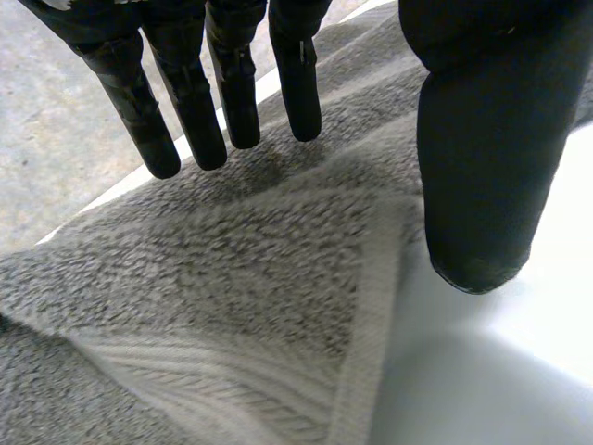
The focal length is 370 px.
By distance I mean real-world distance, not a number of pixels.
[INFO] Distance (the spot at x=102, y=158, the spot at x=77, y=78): 12 cm
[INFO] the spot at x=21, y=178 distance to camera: 53 cm
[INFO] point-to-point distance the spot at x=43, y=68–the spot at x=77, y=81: 4 cm
